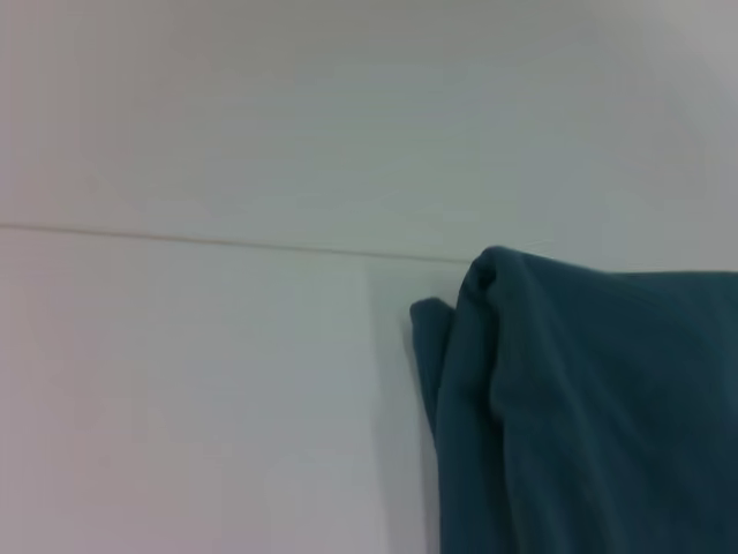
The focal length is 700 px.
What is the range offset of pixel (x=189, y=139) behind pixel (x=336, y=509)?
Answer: 13.0 cm.
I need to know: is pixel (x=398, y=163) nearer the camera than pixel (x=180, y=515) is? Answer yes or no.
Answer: No.
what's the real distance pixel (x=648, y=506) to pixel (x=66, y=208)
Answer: 25.3 cm.
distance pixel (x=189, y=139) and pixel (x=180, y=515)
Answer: 20.3 cm.
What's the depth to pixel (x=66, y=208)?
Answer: 30.0 cm.
